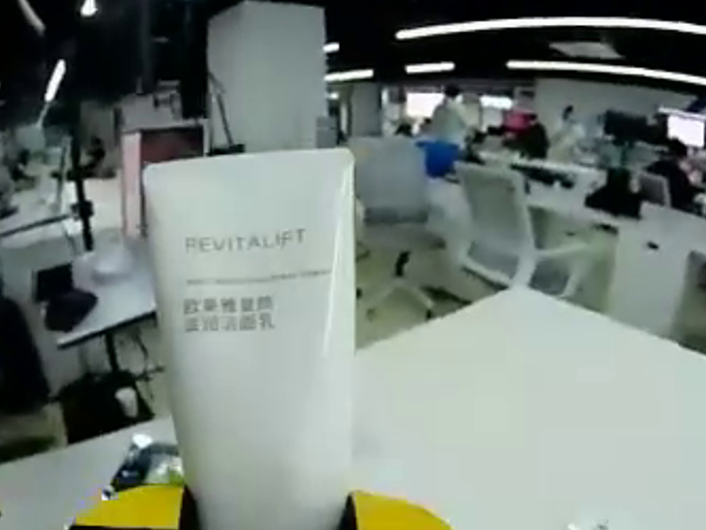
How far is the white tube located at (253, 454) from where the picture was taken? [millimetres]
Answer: 80 mm
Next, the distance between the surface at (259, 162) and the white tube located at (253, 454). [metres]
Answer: 0.056 m
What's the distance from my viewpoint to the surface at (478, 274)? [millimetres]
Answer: 2015 mm
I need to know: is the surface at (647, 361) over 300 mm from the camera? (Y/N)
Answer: Y
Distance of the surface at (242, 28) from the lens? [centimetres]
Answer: 411.3 cm
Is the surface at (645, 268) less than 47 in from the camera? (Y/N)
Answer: N
